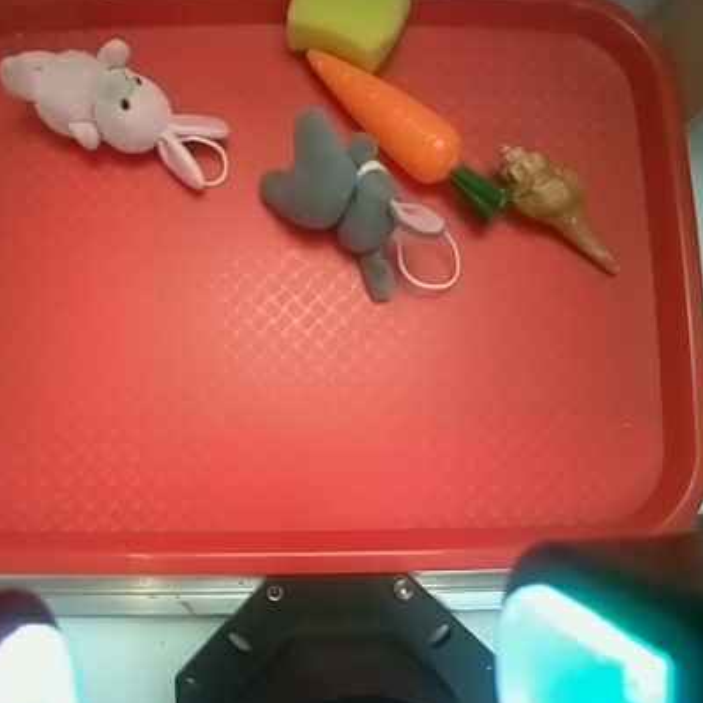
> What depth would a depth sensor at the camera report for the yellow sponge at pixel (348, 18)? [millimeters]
268 millimetres
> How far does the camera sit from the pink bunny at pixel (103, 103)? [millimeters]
256 millimetres
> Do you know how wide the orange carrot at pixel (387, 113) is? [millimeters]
25 millimetres
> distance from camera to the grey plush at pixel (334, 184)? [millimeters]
251 millimetres
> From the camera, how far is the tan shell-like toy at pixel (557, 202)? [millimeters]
270 millimetres
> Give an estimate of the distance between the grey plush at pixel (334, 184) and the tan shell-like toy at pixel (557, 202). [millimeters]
109 millimetres
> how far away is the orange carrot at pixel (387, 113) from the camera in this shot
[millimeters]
270 millimetres
